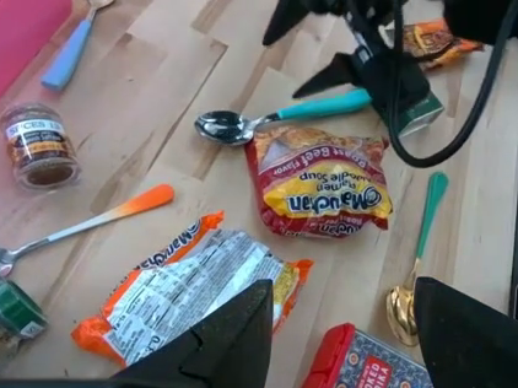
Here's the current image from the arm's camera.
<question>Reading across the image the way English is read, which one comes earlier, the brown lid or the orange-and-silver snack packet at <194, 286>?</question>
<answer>the brown lid</answer>
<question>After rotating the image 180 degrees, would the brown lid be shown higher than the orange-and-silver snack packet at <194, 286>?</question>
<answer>no</answer>
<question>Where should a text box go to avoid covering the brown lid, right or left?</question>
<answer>right</answer>
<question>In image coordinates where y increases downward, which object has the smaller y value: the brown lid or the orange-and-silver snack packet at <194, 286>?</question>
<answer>the brown lid</answer>
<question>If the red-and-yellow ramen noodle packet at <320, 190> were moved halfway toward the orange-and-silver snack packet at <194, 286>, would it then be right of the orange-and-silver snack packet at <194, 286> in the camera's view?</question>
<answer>yes</answer>
